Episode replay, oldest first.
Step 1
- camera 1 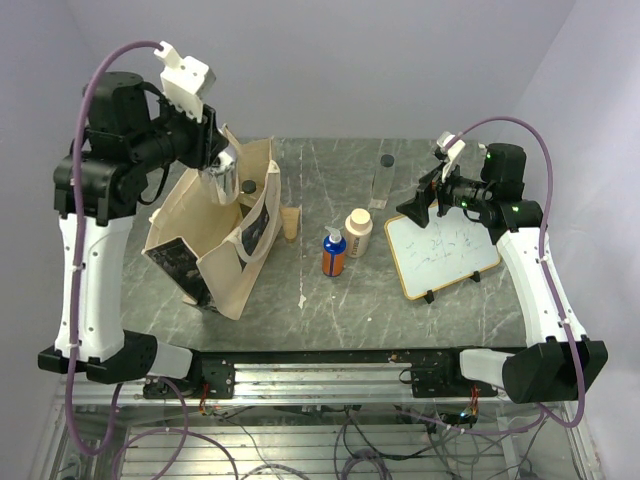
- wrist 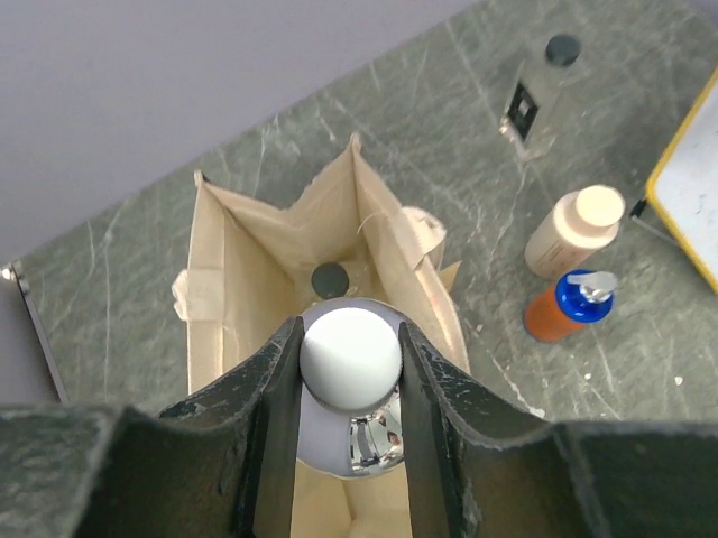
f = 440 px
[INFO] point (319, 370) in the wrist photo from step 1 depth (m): 0.13
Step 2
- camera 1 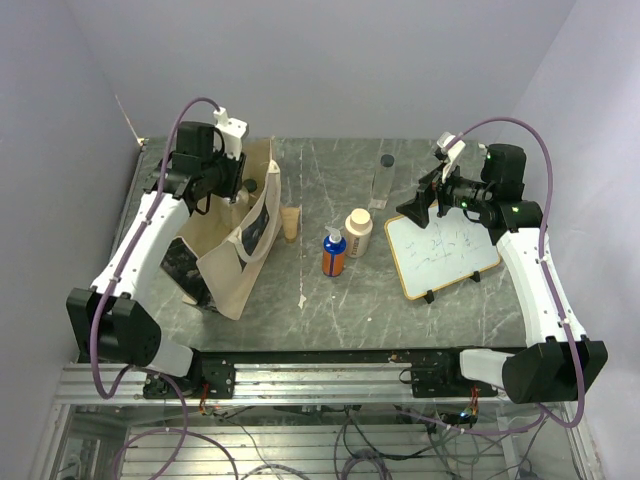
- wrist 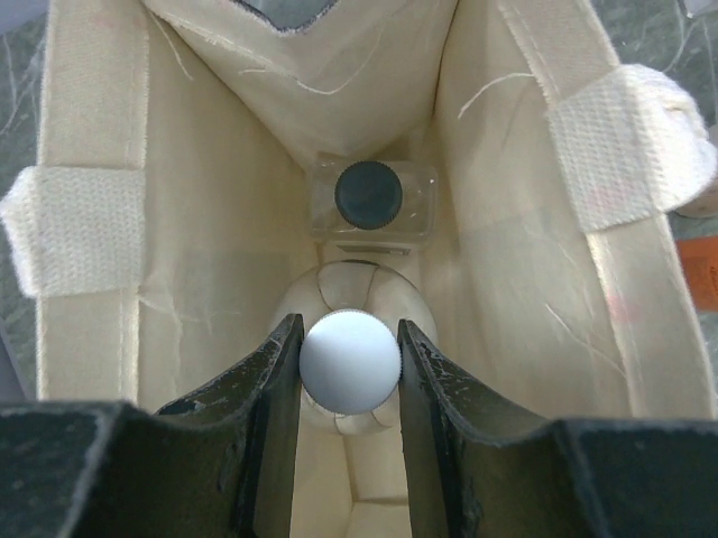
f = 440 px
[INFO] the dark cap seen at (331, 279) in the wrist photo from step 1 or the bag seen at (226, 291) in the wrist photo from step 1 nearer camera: bag
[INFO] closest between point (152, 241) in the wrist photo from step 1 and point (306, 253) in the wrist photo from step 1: point (306, 253) in the wrist photo from step 1
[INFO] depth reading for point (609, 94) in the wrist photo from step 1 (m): 0.66
